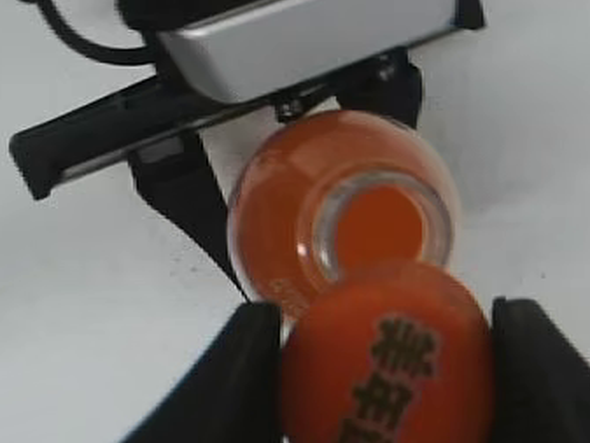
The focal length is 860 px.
| the surface at (202,370) distance to camera | 100 millimetres |
| the surface at (575,207) depth estimate | 400 millimetres |
| the surface at (168,118) z-depth | 285 millimetres |
